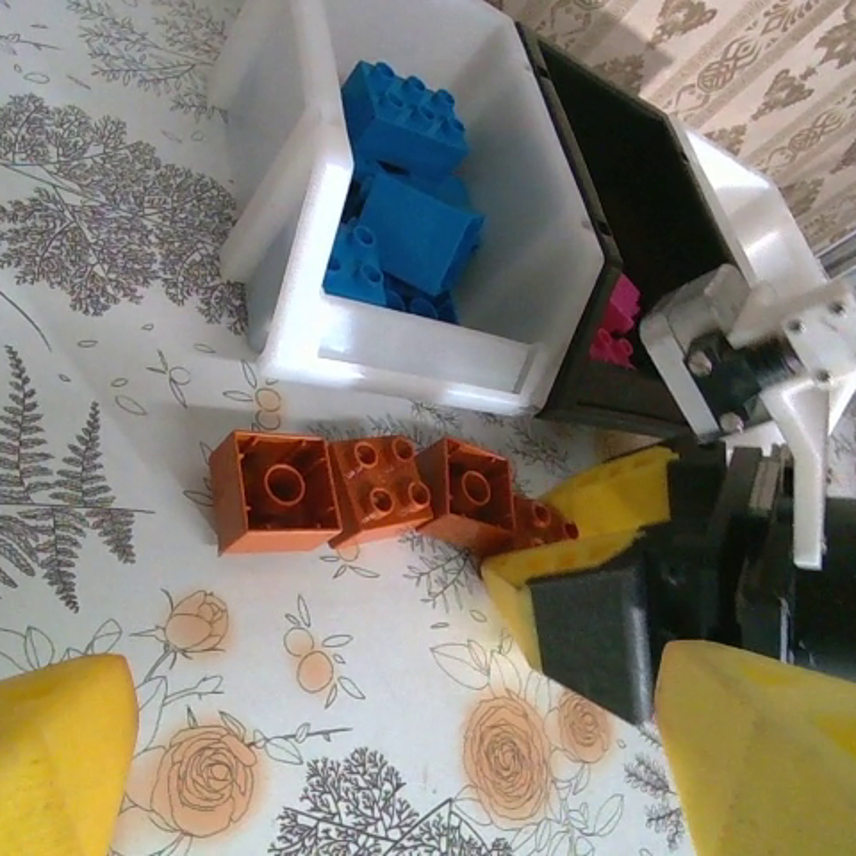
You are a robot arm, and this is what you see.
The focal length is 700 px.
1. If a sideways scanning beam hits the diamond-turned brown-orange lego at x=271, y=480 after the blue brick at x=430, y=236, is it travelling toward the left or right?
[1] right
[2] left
2
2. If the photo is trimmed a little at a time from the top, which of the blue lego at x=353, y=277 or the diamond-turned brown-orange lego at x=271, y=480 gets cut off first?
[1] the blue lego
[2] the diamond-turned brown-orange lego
1
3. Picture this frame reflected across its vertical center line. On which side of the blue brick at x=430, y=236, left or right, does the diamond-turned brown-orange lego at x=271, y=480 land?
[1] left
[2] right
2
